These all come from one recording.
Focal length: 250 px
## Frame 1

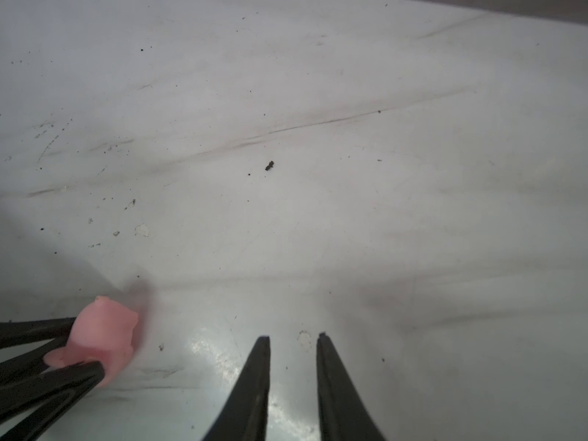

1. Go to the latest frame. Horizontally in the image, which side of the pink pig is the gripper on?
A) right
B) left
A) right
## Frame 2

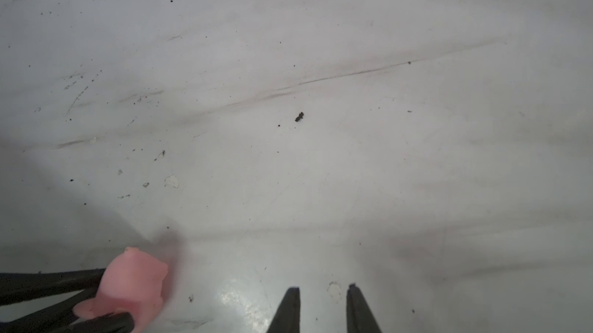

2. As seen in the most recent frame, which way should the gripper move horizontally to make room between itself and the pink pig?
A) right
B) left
A) right
